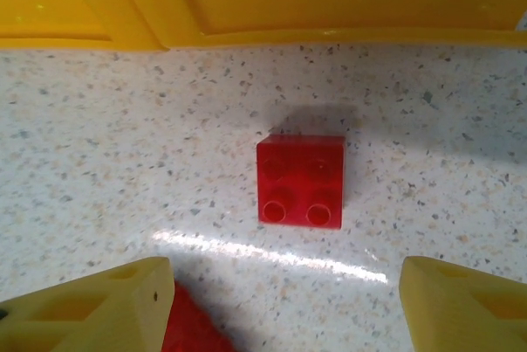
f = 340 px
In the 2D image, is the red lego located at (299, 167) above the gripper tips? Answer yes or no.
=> yes
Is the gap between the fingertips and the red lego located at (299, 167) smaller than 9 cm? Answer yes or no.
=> yes
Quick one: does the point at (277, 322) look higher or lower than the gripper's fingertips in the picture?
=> lower
